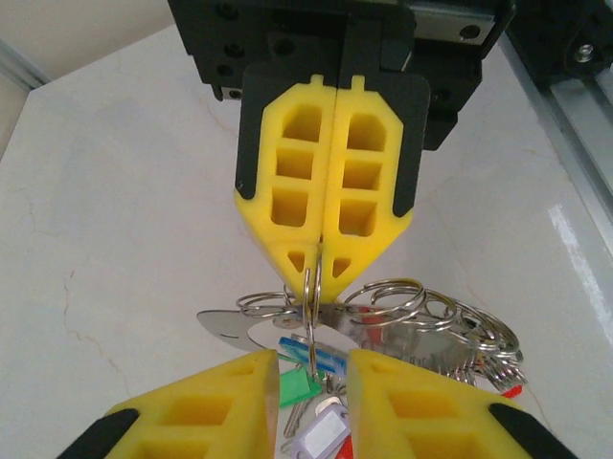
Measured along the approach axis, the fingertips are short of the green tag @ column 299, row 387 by 116 millimetres.
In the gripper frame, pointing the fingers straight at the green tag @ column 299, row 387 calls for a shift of 8 millimetres to the left and 139 millimetres down.
